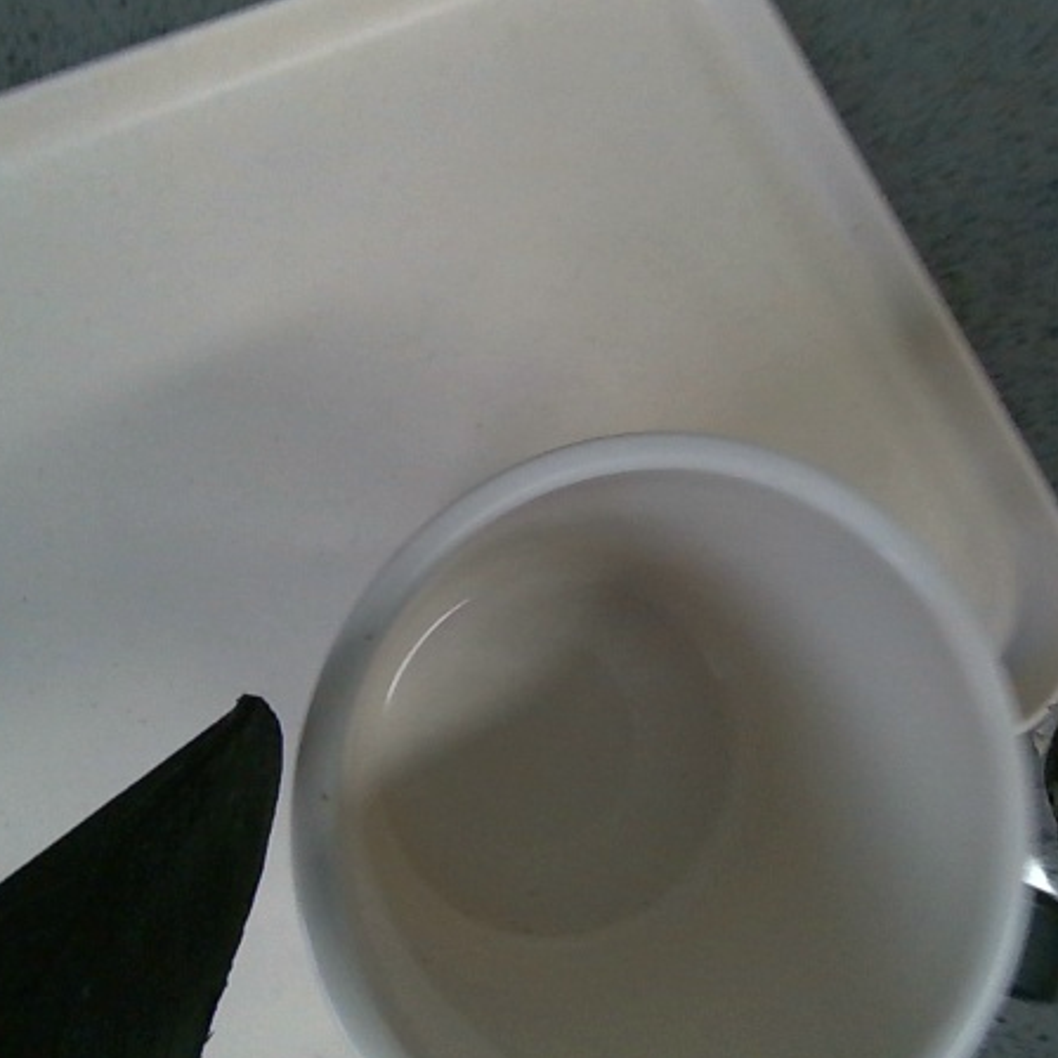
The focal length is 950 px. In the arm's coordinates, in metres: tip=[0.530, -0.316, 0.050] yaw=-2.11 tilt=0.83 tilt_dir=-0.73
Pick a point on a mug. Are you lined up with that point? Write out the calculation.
Mug: at (662, 789)
Spot straight below the gripper: (507, 772)
Gap right in the picture ≈ 0.031 m
Gap up in the picture ≈ -0.003 m
Picture right, in the arm's axes = (cos(yaw), sin(yaw)) = (cos(-2.11), sin(-2.11)) = (-0.513, -0.858)
Picture up, in the arm's axes = (-sin(yaw), cos(yaw)) = (0.858, -0.513)
Move = gap right · picture right + gap up · picture up = 0.031 · (-0.513, -0.858) + (-0.003) · (0.858, -0.513) = (-0.018, -0.025) m
Goal = tip + move = (0.530, -0.316) + (-0.018, -0.025) = (0.512, -0.341) m
Distance to move = √((-0.018)² + (-0.025)²) = 0.031 m
Lined up (within 0.02 m)? 0.031 ≥ 0.02, so no
